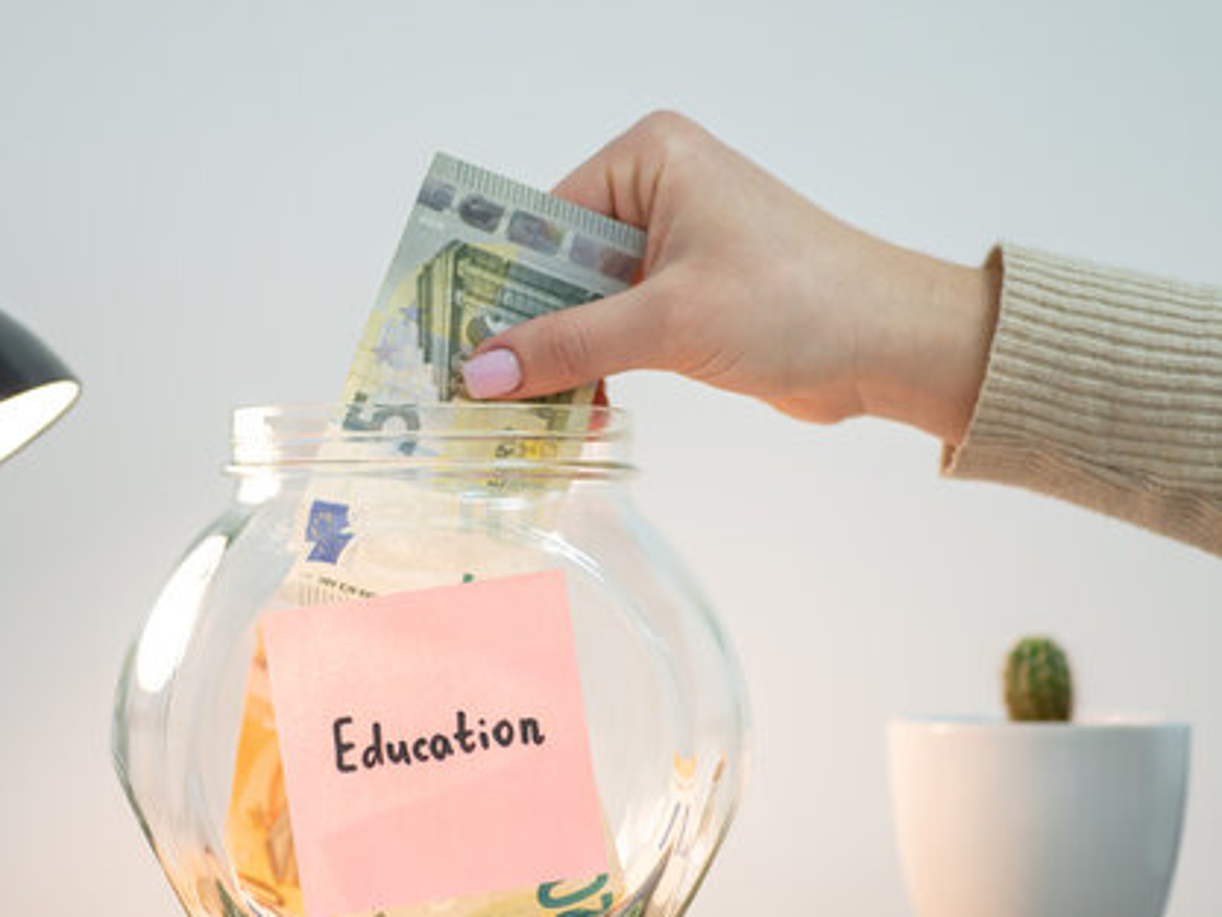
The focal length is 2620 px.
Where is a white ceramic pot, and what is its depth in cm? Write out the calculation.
Location: (1038, 848)
Endpoints: (895, 804), (1167, 886)
Apparent span = √((1167 − 895)² + (886 − 804)²) = 284 px
Real span ≈ 8.1 cm
Distance from the camera = focal length × real span / apparent span = 2620 × 8.1 / 284 = 74.7 cm
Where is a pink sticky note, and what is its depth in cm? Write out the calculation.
Location: (429, 757)
Endpoints: (417, 590), (452, 895)
Apparent span = √((452 − 417)² + (895 − 590)²) = 307 px
Real span ≈ 7.3 cm
Distance from the camera = focal length × real span / apparent span = 2620 × 7.3 / 307 = 62.3 cm
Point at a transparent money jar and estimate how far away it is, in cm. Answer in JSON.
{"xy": [432, 751], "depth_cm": 62.5}
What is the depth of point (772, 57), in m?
0.877
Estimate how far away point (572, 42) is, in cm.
87.5
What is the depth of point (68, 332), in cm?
86.9
